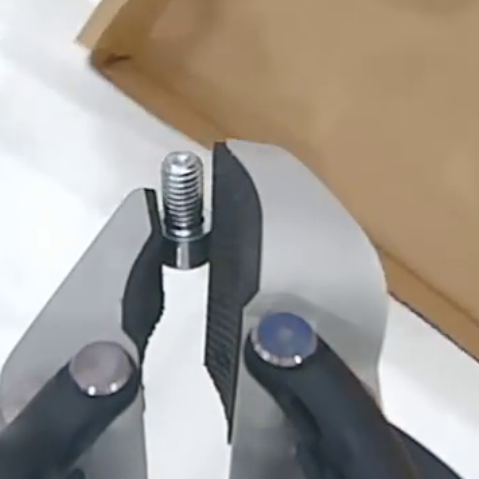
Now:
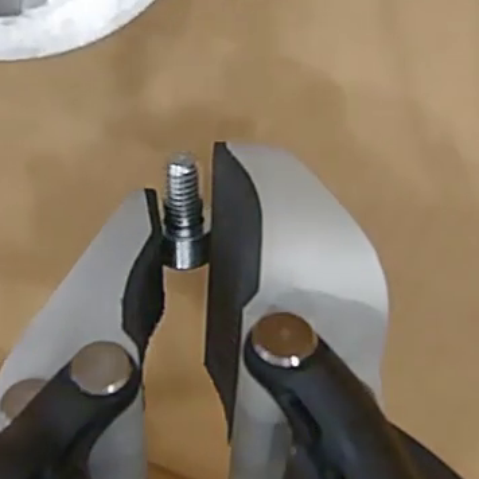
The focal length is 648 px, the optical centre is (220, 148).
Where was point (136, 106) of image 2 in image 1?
[450, 22]
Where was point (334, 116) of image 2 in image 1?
out of view
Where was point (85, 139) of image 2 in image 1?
[416, 33]
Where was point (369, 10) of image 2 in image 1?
out of view
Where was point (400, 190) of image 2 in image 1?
out of view
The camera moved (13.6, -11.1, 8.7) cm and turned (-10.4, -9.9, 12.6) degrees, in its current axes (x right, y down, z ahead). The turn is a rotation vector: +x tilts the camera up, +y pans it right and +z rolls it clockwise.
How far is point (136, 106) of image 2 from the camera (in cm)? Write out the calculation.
In image 1: (450, 22)
Lens distortion: small
With the camera's turn undone = (450, 22) rotated by (10.4, 9.9, -12.6) degrees = (552, -190)
Disparity in x = 552 - 136 = 416 px
Pixels from centre = 552 - 220 = 332 px
Depth = (focal length * move right - pixels from centre * move ahead) / disparity = (648 * 13.6 - 332 * 8.7) / 416 = (8812.8 - 2888.4) / 416 = 5924.4 / 416 = 14.2 cm
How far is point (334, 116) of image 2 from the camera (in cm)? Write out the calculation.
In image 1: out of view, so can't triangulate
Depth ~ 13.5 cm
